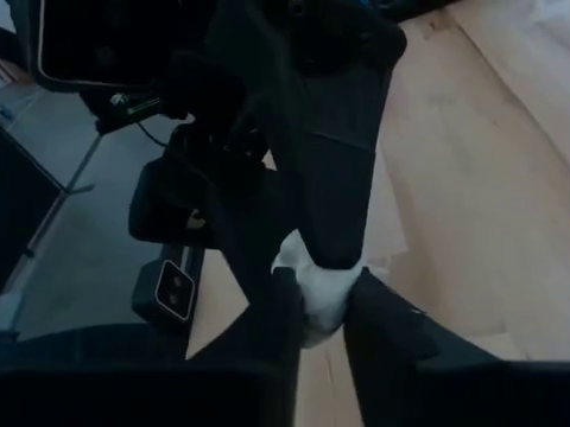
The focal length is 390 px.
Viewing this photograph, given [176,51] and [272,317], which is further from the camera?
[176,51]

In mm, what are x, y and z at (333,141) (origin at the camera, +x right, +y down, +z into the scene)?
(13, -20, 107)

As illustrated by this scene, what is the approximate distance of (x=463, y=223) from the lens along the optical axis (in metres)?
0.305

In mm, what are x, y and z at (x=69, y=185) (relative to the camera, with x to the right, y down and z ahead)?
(-1456, -188, 2604)

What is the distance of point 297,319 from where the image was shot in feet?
0.252

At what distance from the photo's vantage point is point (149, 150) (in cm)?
251.8

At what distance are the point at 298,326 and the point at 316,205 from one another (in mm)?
31

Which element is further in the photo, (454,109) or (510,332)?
(454,109)

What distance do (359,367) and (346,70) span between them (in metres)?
0.085

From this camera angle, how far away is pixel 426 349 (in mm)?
61

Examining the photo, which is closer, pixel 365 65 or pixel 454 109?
pixel 365 65

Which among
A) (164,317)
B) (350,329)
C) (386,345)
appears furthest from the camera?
(164,317)

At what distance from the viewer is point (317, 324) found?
0.316ft

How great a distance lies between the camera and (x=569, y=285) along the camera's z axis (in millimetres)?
245

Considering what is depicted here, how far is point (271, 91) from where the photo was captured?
0.354 feet

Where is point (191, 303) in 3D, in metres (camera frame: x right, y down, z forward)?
(-0.083, 0.080, 0.345)

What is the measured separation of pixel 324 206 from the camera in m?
0.098

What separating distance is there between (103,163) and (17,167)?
1.722ft

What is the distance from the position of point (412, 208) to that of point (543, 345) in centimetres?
14.2

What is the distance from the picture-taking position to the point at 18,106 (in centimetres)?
388.4

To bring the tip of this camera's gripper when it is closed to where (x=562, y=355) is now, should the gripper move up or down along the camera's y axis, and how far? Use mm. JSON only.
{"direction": "down", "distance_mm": 63}

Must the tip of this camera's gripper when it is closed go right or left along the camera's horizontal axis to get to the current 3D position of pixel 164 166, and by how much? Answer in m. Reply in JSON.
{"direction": "left", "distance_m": 0.064}

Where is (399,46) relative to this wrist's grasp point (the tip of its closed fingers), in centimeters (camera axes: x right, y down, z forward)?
(2.6, -7.3, 1.4)

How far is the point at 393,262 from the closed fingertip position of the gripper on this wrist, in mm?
212

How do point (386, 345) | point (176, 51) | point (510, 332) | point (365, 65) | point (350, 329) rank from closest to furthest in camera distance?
point (386, 345)
point (350, 329)
point (365, 65)
point (176, 51)
point (510, 332)

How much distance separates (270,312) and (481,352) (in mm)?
37

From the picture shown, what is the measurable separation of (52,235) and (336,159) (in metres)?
2.551
